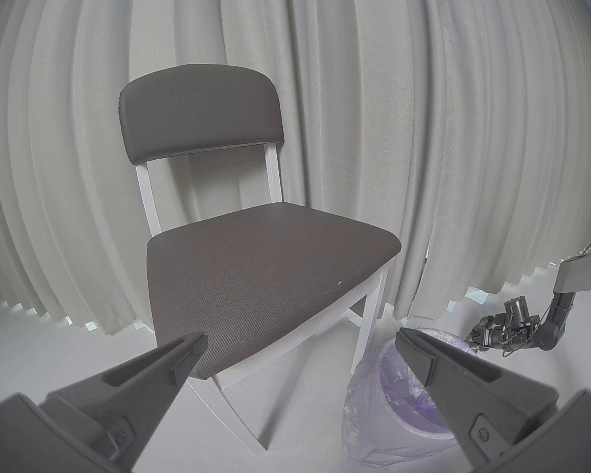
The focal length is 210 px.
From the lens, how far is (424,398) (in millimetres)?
315

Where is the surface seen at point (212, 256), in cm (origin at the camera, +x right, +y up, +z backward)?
(-12.5, -3.0, -29.5)

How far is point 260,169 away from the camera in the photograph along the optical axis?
58.8 centimetres

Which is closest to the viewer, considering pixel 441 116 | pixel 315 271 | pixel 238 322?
pixel 238 322

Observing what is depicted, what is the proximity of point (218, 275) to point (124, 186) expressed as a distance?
0.452 metres

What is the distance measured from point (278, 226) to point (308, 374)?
0.444 meters

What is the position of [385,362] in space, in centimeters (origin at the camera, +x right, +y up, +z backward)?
(16.9, -23.9, -33.4)

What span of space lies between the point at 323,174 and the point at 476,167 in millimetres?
412

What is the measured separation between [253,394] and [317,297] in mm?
472

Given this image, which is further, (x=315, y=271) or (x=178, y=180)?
(x=178, y=180)

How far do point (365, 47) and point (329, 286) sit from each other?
0.574m

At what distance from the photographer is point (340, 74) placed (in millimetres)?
384

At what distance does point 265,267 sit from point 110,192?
508mm

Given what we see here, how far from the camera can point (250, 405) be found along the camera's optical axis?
0.445 meters

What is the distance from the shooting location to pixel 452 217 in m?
0.492

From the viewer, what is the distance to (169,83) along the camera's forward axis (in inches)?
12.85

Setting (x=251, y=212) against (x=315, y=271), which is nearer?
(x=315, y=271)

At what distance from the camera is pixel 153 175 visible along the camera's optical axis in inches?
18.75

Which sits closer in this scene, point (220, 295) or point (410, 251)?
point (220, 295)

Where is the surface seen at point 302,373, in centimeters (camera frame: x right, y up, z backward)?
(1.9, -39.7, -53.4)

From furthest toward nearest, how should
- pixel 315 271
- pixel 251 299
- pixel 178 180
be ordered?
pixel 178 180
pixel 315 271
pixel 251 299

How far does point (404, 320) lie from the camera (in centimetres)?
68.1

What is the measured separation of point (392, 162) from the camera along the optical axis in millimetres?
476
